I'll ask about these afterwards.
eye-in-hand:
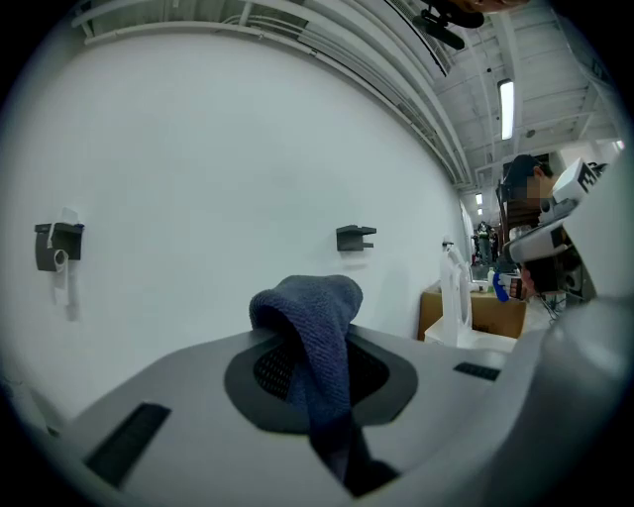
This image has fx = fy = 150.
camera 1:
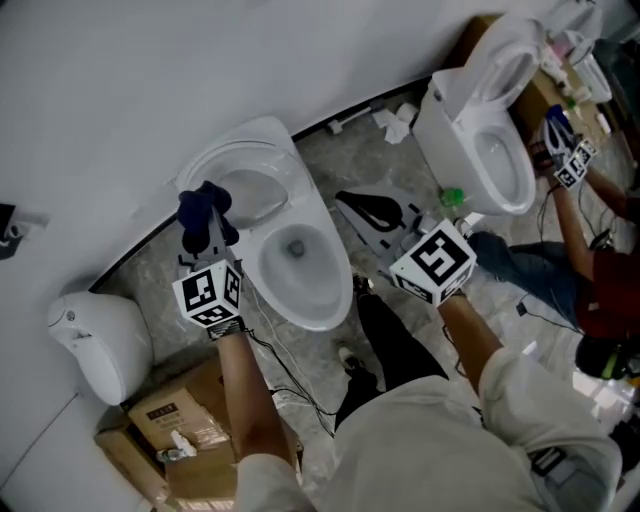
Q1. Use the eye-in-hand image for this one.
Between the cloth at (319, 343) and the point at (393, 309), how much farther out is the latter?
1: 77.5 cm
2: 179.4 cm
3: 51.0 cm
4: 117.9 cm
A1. 1

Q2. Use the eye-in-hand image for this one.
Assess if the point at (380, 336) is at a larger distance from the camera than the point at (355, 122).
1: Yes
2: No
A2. 2

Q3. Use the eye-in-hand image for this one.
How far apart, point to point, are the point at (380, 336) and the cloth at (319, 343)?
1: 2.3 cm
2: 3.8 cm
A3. 2

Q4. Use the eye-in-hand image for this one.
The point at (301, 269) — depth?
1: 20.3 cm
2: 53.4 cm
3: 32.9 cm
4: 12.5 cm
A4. 2

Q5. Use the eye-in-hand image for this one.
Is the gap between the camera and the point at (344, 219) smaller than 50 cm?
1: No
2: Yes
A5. 1

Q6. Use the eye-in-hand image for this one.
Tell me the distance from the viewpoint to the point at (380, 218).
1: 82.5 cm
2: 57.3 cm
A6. 1

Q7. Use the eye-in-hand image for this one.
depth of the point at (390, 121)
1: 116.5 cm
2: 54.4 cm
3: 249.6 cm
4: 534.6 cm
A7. 1

